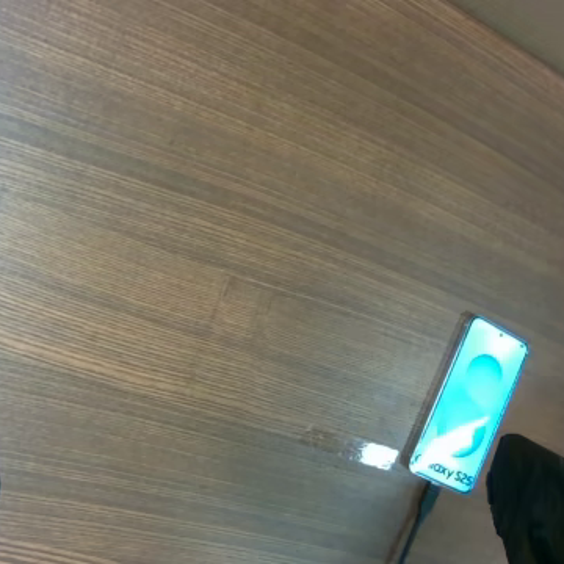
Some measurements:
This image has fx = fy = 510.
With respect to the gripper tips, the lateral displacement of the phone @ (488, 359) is twenty-one centimetres right.
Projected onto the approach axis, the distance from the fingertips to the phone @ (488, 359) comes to thirty centimetres.
